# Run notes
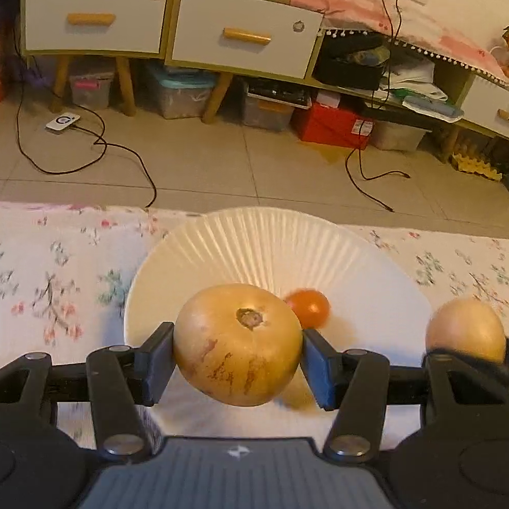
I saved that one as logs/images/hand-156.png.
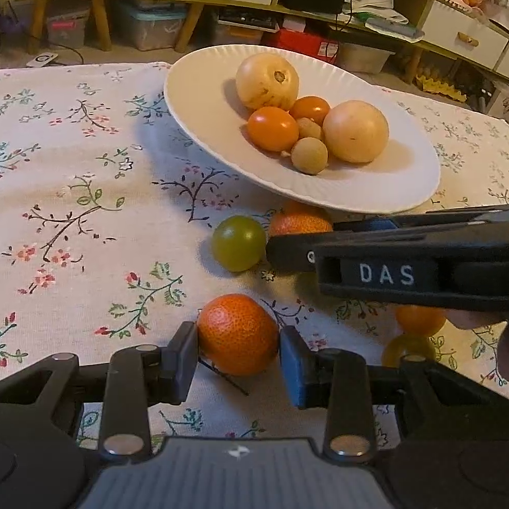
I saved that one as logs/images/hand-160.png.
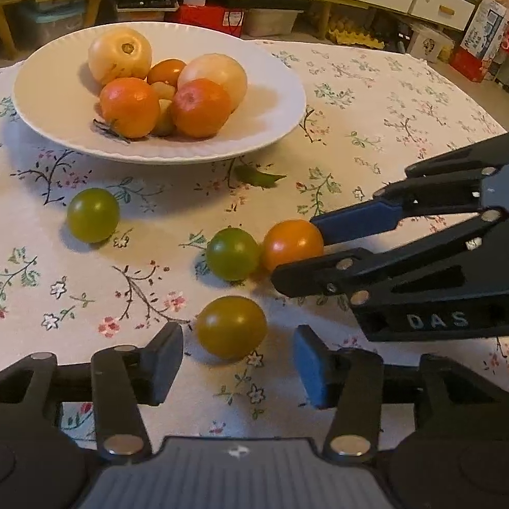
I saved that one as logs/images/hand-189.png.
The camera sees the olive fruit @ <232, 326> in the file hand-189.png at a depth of 15.9 cm.
